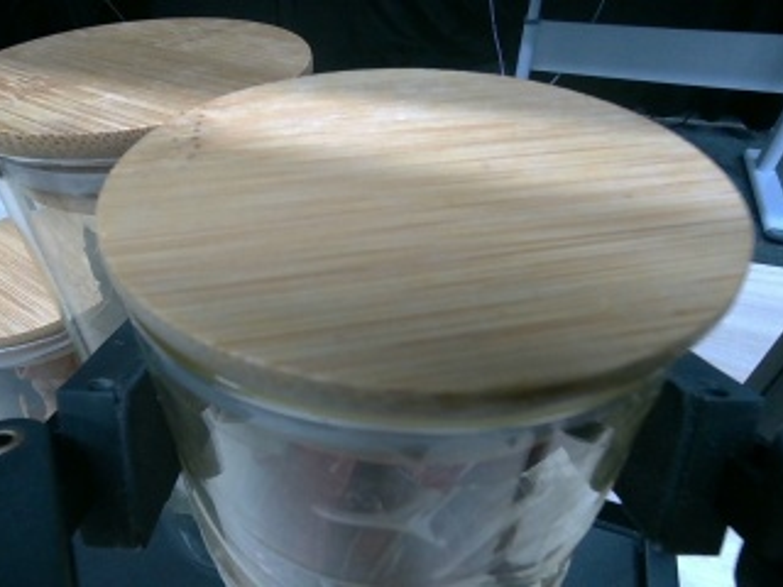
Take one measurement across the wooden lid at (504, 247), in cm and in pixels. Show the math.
Actual span ≈ 6.5 cm
Edges: (103, 247), (752, 247)
Span in the image = 752 − 103 = 649 px
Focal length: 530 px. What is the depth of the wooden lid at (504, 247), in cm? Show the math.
Depth = focal length × actual span ÷ span in the image = 530 × 6.5 ÷ 649 = 5.3 cm
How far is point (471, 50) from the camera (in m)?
1.878
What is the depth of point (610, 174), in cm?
6.3
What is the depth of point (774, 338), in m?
0.266
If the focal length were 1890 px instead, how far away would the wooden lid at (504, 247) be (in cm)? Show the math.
Depth = focal length × actual span ÷ span in the image = 1890 × 6.5 ÷ 649 = 18.9 cm
